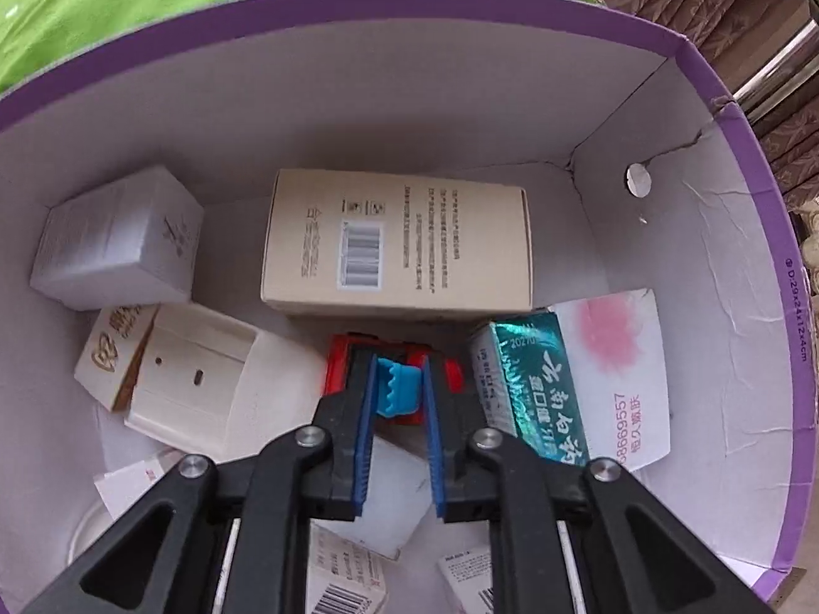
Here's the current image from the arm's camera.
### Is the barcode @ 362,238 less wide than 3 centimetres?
Yep.

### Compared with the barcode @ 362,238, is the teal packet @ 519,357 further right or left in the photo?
Right.

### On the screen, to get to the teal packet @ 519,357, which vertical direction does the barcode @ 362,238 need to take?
Down.

